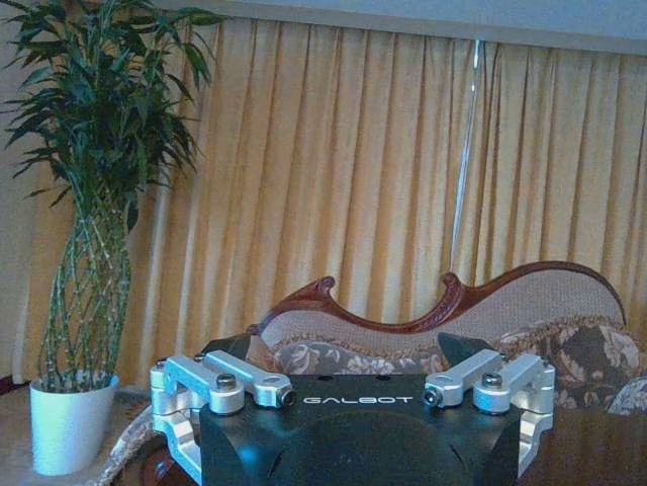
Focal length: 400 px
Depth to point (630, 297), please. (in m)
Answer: Approx. 2.35 m
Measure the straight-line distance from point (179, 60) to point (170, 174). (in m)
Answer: Approx. 0.68 m
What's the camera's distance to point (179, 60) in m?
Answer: Approx. 2.33 m
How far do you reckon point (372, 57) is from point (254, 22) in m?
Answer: Approx. 0.74 m
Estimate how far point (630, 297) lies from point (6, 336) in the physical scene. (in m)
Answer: Approx. 3.65 m
